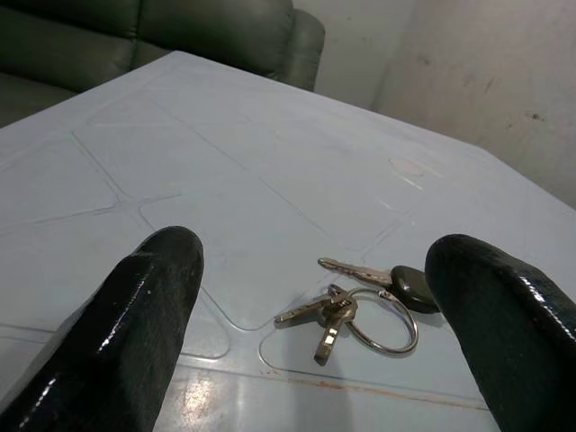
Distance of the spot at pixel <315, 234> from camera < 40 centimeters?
Yes
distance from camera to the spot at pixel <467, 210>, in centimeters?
41.4 centimeters
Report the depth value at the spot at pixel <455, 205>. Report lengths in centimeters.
41.7 centimeters
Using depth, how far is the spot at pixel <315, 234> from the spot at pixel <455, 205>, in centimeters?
24.2 centimeters
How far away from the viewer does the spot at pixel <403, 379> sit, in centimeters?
16.2 centimeters
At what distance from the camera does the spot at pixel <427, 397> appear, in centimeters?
15.8 centimeters
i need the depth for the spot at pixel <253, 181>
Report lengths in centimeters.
29.3 centimeters
